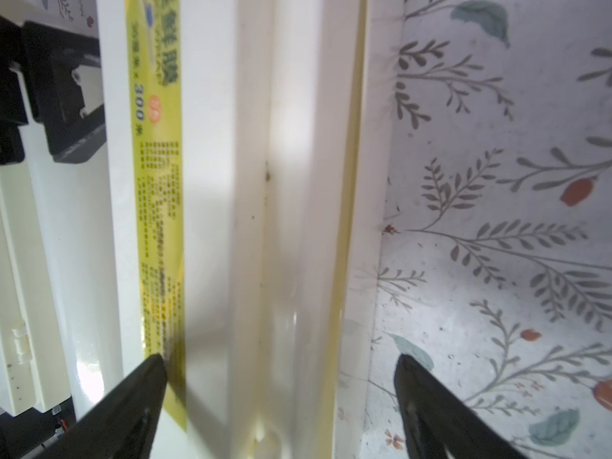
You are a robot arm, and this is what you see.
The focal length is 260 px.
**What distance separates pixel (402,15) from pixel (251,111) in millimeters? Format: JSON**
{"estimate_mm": 109}

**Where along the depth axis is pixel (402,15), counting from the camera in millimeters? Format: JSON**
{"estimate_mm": 128}

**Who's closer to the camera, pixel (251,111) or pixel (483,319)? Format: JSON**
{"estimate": "pixel (251,111)"}

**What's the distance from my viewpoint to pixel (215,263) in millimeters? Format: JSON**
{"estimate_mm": 72}

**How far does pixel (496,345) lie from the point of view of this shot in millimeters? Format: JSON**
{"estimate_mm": 134}

